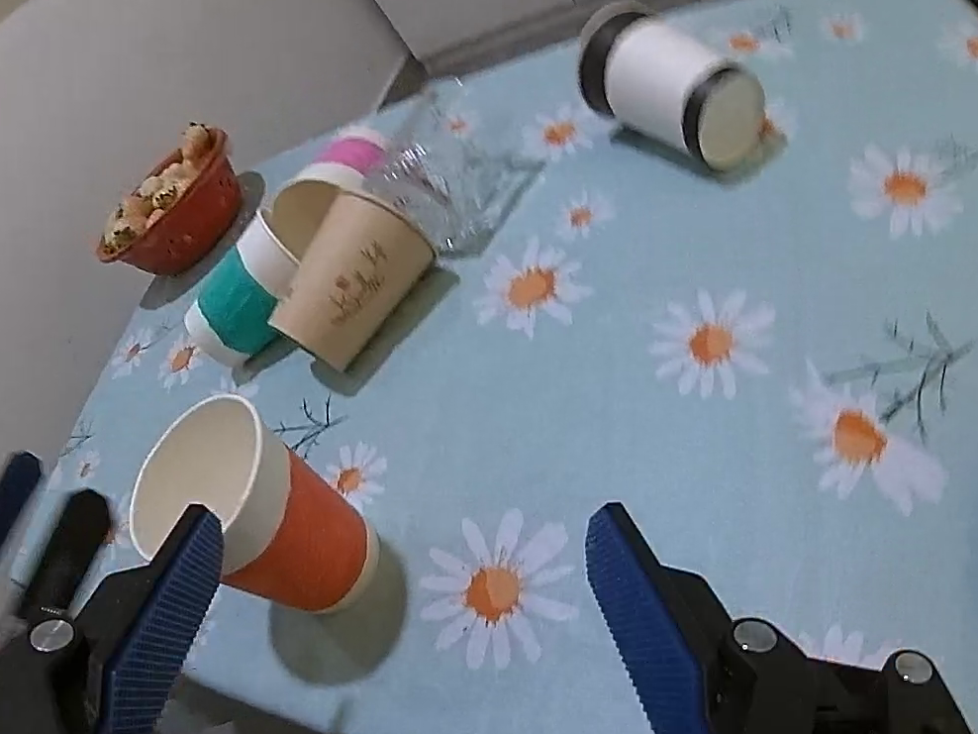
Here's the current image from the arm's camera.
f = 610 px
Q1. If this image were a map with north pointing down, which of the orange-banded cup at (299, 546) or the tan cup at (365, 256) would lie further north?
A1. the orange-banded cup

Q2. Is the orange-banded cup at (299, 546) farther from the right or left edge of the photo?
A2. right

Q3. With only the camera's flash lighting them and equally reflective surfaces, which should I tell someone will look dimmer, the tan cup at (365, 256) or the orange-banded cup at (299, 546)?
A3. the tan cup

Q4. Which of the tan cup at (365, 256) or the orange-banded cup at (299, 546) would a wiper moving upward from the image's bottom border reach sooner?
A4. the orange-banded cup

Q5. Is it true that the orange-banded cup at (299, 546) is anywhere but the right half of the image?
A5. yes

